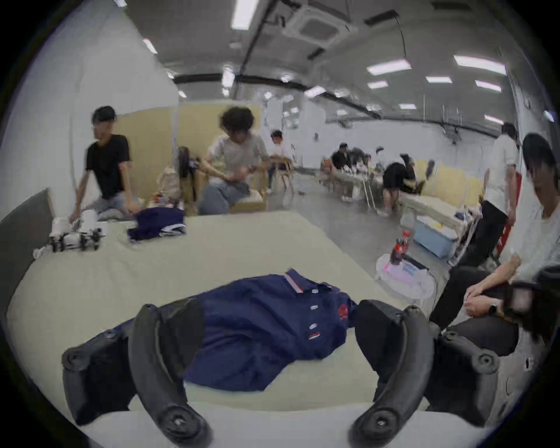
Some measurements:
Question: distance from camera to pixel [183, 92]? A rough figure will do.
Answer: 4.2 m

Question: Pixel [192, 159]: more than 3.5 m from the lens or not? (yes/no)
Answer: No

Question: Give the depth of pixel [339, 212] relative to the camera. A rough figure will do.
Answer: 2.6 m

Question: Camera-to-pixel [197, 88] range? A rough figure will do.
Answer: 4.3 m

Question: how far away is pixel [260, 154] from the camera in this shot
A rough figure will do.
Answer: 1.3 m

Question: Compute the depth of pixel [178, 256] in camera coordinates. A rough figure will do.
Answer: 0.6 m

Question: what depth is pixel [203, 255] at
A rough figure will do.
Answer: 0.6 m

